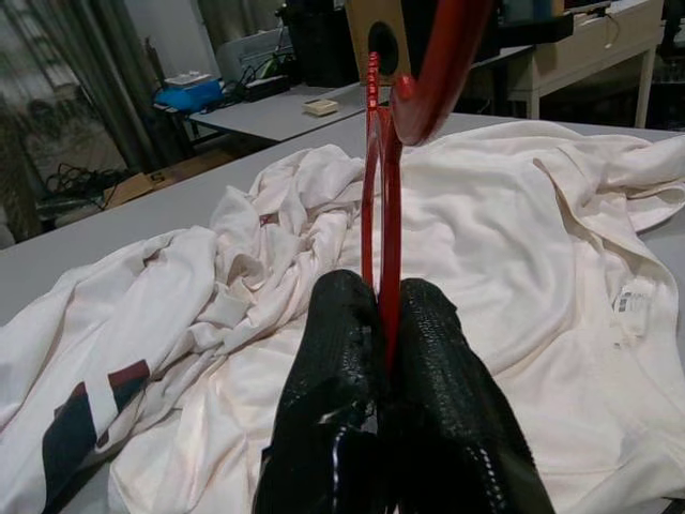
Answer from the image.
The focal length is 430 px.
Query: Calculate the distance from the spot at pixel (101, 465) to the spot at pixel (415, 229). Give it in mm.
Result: 262 mm
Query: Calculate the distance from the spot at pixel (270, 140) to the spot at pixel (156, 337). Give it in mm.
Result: 619 mm
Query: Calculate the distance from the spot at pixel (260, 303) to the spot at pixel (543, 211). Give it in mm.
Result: 207 mm
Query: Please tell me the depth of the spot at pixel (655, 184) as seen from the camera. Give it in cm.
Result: 32.3 cm
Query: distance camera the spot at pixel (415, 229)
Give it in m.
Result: 0.354 m
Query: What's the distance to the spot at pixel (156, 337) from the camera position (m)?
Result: 0.275 m
